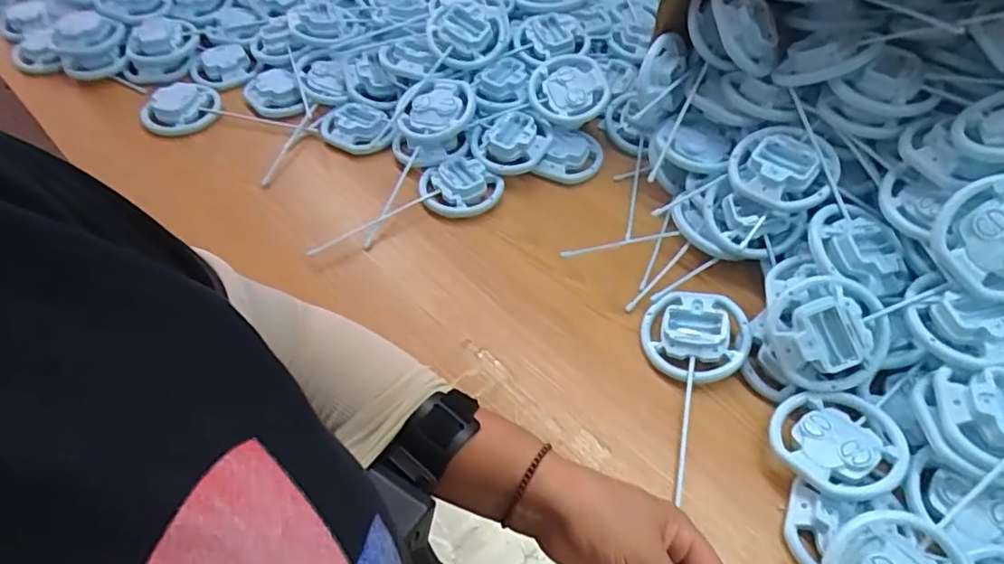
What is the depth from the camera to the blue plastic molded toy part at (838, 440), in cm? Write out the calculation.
Edges: (769, 444), (908, 444)
Physical size across the view ≈ 12.1 cm
Size in pixels = 908 - 769 = 139 px
Focal length ≈ 600 px
Depth = focal length · physical size / size in pixels = 600 · 12.1 / 139 = 52.2 cm
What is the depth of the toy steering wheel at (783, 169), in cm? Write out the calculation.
Edges: (727, 169), (841, 169)
Physical size across the view ≈ 11.9 cm
Size in pixels = 841 - 727 = 114 px
Depth = focal length · physical size / size in pixels = 600 · 11.9 / 114 = 62.6 cm
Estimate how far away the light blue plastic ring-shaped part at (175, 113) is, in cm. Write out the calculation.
Edges: (140, 121), (219, 96)
Physical size across the view ≈ 12.0 cm
Size in pixels = √((219 - 140)² + (121 - 96)²) = 83 px
Depth = focal length · physical size / size in pixels = 600 · 12.0 / 83 = 86.7 cm
